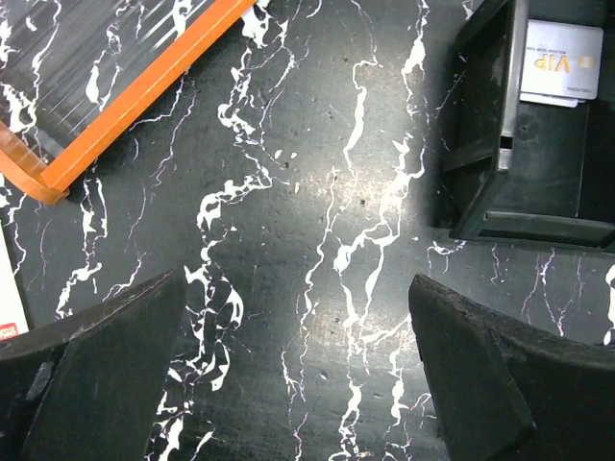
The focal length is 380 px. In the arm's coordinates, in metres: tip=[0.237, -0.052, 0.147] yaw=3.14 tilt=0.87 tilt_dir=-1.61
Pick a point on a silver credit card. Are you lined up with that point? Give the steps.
Silver credit card: pixel (562, 52)
Going straight down, the gripper lands at: (290, 258)
Offset right in the picture ≈ 0.203 m
Offset up in the picture ≈ 0.155 m
Picture right, in the arm's axes = (cos(yaw), sin(yaw)) = (cos(3.14), sin(3.14)) = (-1.000, 0.002)
Picture up, in the arm's axes = (-sin(yaw), cos(yaw)) = (-0.002, -1.000)
Move = offset right × picture right + offset up × picture up = 0.203 × (-1.000, 0.002) + 0.155 × (-0.002, -1.000) = (-0.203, -0.155) m
New position = tip + move = (0.237, -0.052) + (-0.203, -0.155) = (0.034, -0.207) m
Length of the move = √((-0.203)² + (-0.155)²) = 0.255 m
Lined up (within 0.02 m)? 0.255 ≥ 0.02, so no
